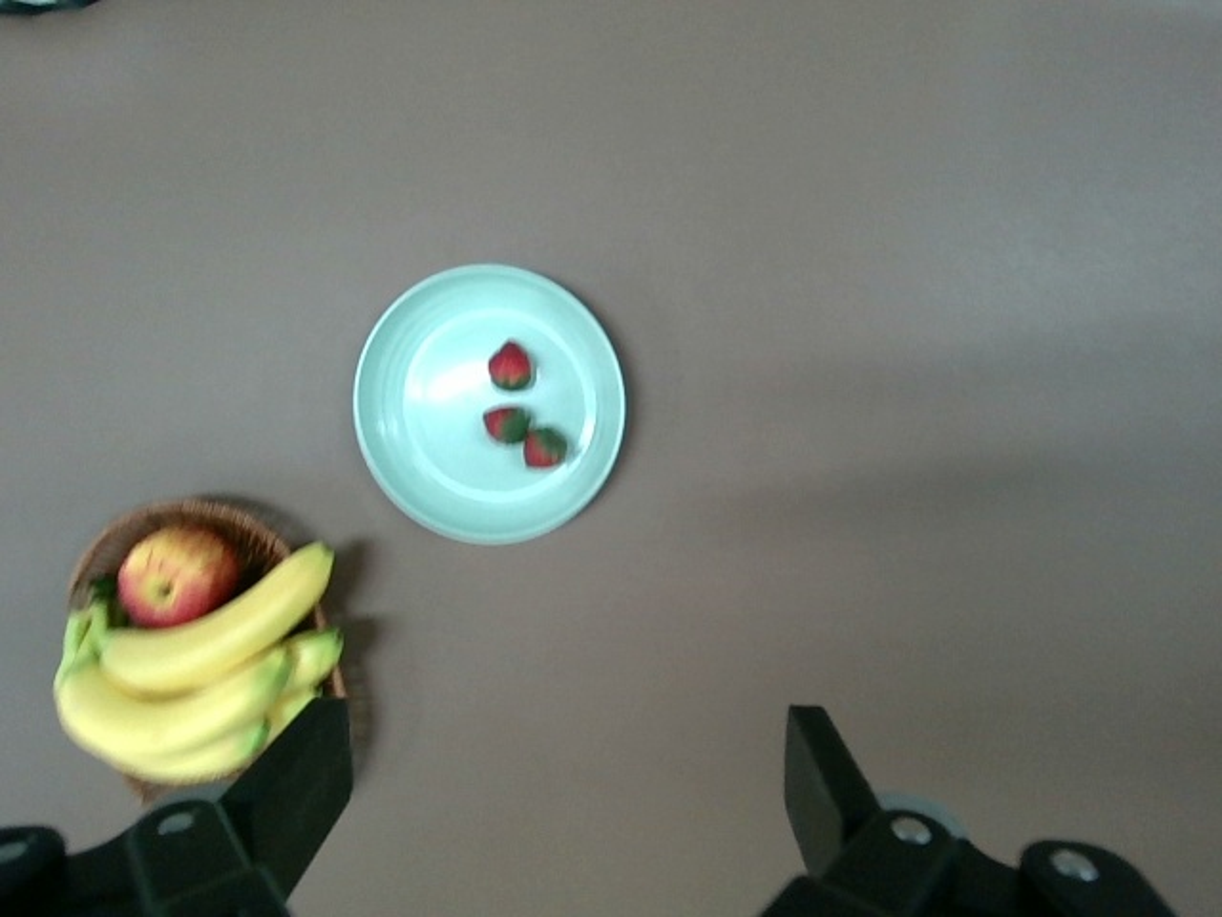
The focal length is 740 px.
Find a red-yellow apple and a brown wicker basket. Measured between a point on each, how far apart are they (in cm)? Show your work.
Red-yellow apple: at (172, 574), depth: about 51.9 cm
Brown wicker basket: at (182, 516), depth: about 55.6 cm
Offset in the image plane: about 4.1 cm
Depth offset = 55.6 - 51.9 = 3.7 cm
Straight-line distance = sqrt(offset in the image plane^2 + depth offset^2) = sqrt(4.1^2 + 3.7^2) = 5.5 cm
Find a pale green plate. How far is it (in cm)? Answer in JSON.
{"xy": [430, 469], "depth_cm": 56.0}
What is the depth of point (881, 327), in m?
0.534
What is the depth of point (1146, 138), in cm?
50.6
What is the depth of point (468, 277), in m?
0.526
